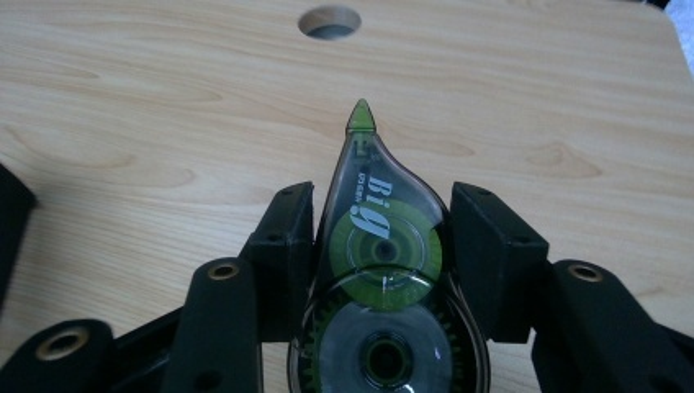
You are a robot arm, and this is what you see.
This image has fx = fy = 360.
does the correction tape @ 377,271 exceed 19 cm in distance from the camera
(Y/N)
N
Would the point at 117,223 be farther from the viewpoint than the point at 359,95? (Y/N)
N
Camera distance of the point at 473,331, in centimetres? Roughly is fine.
about 8 cm
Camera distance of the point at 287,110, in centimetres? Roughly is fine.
about 22 cm
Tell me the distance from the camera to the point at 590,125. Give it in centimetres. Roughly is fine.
about 21 cm
